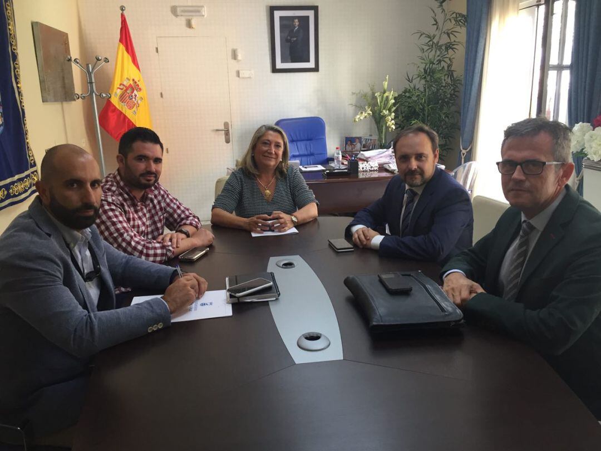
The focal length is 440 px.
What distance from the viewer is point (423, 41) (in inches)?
204

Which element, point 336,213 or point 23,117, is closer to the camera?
point 23,117

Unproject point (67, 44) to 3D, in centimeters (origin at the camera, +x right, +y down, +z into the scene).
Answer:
(-208, -162, 394)

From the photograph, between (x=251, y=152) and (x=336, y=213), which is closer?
(x=251, y=152)

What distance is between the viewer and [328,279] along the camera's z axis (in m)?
1.58

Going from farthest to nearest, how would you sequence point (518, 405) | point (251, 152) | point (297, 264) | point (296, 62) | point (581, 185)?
point (296, 62) > point (581, 185) > point (251, 152) > point (297, 264) > point (518, 405)

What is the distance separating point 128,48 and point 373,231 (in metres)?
3.64

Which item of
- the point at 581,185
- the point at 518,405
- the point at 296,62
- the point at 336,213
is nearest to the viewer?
the point at 518,405

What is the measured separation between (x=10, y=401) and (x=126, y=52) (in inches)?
158

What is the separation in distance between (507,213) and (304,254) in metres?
0.80

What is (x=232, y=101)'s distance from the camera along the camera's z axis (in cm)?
500

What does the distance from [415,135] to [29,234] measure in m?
1.63

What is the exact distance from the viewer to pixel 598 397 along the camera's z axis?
1.22 metres

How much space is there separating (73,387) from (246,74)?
4324mm

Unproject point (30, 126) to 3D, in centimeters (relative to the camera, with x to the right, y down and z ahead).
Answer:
(-190, -70, 309)

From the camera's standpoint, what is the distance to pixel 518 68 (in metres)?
4.05

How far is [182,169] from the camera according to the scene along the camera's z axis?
5.09 metres

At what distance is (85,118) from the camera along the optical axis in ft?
14.8

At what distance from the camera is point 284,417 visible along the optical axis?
889mm

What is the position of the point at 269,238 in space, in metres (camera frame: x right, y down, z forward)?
(-0.15, 0.06, 2.15)

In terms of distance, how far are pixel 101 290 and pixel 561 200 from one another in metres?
1.50

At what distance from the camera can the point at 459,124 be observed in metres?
5.07

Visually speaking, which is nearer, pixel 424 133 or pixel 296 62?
pixel 424 133
